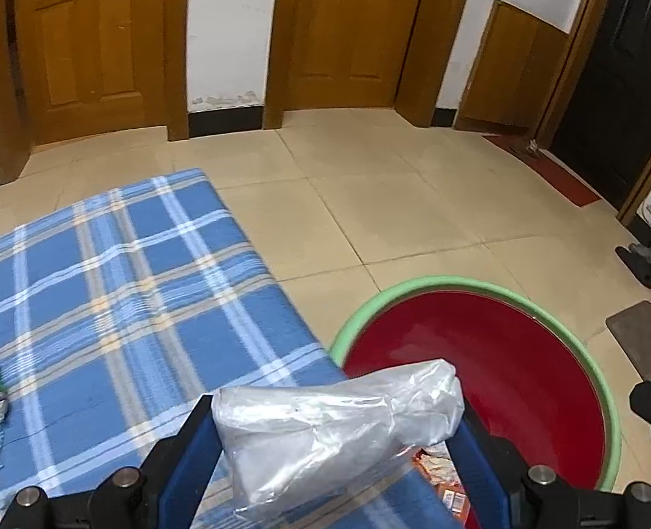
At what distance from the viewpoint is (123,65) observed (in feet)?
4.62

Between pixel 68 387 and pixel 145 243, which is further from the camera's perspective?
pixel 145 243

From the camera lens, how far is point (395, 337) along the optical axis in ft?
1.06

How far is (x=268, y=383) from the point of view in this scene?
20.4cm

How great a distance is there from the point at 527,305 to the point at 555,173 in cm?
223.0

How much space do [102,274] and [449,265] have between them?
1.09m

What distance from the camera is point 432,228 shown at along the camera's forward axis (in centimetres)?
131.1

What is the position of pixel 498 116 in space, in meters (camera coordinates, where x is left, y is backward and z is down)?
(-1.121, -2.151, -1.005)

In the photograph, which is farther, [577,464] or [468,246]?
[468,246]

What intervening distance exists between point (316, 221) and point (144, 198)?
93.6cm

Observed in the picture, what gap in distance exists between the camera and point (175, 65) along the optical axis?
1.33 metres

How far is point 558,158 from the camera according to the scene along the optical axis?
7.378 feet

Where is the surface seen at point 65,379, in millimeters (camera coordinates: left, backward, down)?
(163, -183, 66)

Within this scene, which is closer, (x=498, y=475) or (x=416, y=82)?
(x=498, y=475)

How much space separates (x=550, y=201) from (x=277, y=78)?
1488 mm

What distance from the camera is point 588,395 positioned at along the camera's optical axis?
0.25 meters

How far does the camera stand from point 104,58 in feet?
4.42

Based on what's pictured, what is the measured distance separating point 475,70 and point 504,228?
109.7 cm

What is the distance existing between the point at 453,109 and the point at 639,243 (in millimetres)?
1388

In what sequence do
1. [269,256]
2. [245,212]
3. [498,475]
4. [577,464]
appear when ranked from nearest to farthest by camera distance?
[498,475] → [577,464] → [269,256] → [245,212]

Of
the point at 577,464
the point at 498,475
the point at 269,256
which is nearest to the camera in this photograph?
the point at 498,475

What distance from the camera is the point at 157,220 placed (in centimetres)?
29.9

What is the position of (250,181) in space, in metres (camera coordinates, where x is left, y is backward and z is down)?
(0.283, -1.374, -0.318)
